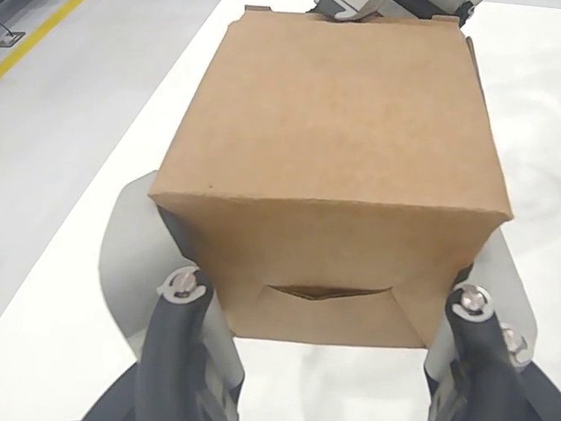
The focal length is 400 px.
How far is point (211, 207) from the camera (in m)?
0.09
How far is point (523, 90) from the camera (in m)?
0.47
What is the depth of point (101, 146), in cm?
134.4
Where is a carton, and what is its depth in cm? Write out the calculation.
Position in the image: (329, 123)
Opposite edges: (158, 168), (506, 189)
Span in pixels = √((506 - 158)² + (189 - 168)²) = 349 px
True span ≈ 7.9 cm
Distance from the camera = focal length · true span / span in pixels = 400 · 7.9 / 349 = 9.1 cm
